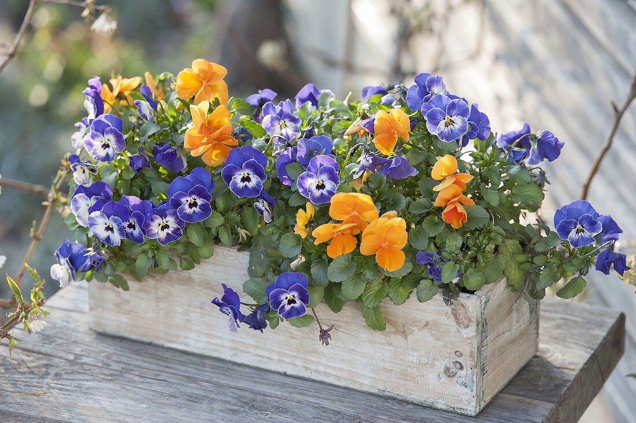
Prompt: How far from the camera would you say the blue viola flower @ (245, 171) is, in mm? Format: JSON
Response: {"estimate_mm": 908}

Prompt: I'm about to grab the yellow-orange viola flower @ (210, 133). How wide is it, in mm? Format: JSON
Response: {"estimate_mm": 41}

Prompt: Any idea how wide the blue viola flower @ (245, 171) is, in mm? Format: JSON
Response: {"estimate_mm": 37}

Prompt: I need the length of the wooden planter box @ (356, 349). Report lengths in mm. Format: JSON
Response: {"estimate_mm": 402}

